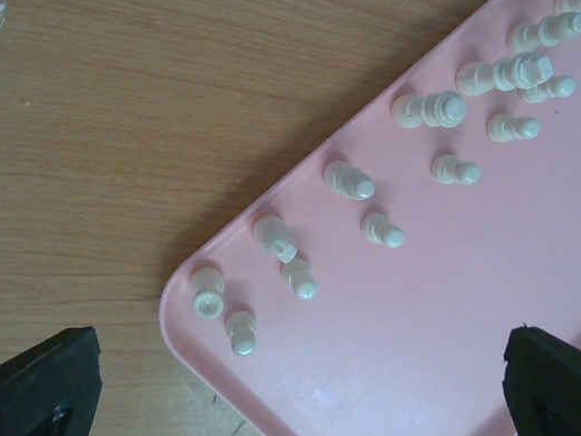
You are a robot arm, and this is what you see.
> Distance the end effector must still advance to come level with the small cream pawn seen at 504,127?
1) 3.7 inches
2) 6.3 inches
2) 6.3 inches
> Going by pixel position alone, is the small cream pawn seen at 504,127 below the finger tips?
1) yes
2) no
2) no
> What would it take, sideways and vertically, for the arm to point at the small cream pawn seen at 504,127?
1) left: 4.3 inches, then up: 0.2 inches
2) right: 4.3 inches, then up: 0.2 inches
2) right: 4.3 inches, then up: 0.2 inches
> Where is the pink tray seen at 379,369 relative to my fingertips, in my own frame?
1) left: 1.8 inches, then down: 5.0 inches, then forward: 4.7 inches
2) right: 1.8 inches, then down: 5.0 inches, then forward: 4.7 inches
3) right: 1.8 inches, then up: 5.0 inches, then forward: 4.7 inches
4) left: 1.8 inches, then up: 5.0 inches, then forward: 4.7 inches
2) right: 1.8 inches, then down: 5.0 inches, then forward: 4.7 inches
